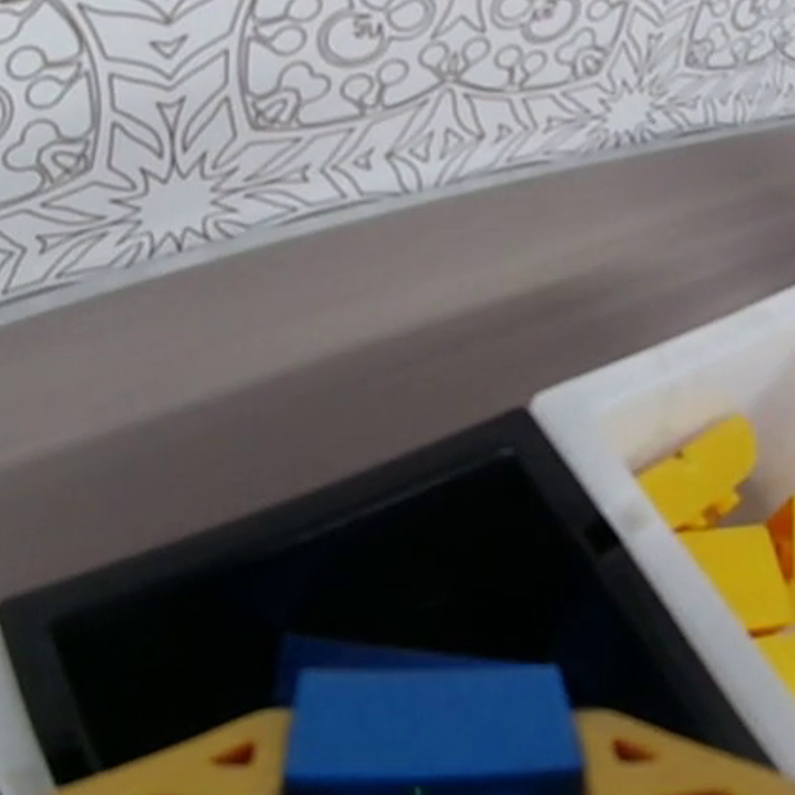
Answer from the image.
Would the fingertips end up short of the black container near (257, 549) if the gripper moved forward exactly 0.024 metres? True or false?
true
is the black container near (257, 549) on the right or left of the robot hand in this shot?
left
